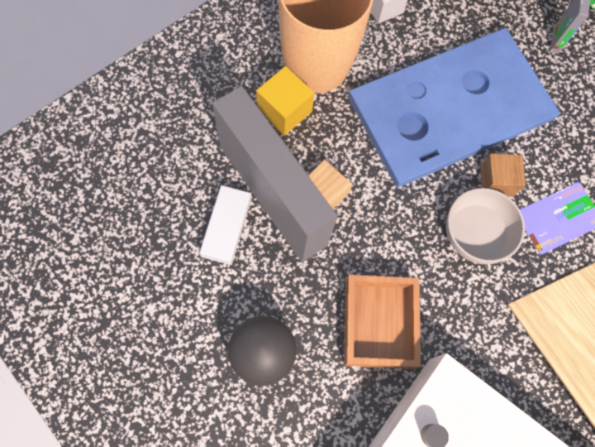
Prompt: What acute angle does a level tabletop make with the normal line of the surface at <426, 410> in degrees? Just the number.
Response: 90

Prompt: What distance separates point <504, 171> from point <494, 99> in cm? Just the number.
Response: 10

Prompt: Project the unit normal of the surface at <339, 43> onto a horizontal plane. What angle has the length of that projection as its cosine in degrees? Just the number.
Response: 1

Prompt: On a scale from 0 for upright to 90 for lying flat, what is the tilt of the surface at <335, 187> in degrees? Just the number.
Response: 90

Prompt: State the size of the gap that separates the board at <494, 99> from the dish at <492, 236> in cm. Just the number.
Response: 4

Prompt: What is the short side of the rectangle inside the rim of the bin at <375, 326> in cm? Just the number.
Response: 6

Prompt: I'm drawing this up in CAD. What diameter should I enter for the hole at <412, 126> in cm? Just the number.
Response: 4

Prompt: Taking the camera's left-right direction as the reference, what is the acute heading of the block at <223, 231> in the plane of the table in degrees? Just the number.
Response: 75

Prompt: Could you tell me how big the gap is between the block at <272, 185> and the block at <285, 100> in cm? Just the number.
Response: 3

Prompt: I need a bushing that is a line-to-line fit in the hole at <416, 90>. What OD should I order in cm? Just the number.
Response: 2

